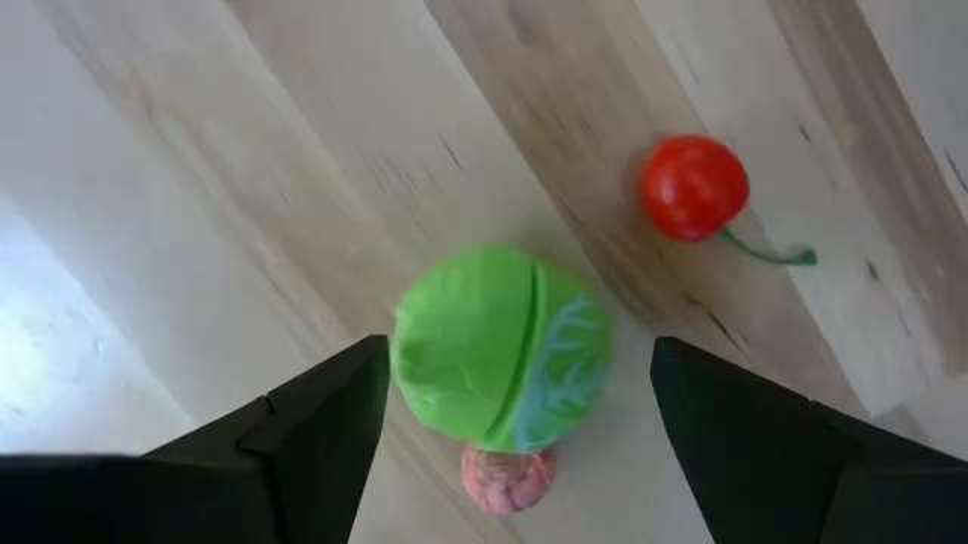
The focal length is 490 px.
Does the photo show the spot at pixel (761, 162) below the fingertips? No.
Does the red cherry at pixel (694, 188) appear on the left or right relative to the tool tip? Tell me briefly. The red cherry at pixel (694, 188) lies to the gripper's right.
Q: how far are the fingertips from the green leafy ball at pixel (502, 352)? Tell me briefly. The separation between the fingertips and the green leafy ball at pixel (502, 352) measures 1 cm.
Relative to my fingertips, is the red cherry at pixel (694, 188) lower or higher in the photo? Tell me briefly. The red cherry at pixel (694, 188) is higher in the photo.
